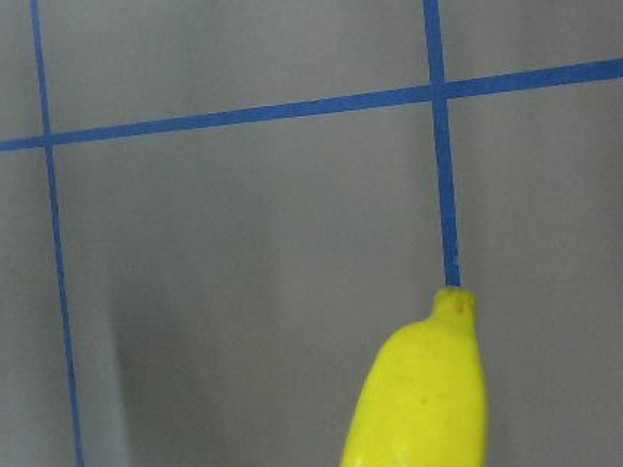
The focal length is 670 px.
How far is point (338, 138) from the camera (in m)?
0.45
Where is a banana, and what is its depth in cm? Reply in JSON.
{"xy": [415, 445], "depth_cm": 14.2}
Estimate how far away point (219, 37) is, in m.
0.50
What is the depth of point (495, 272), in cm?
39.9
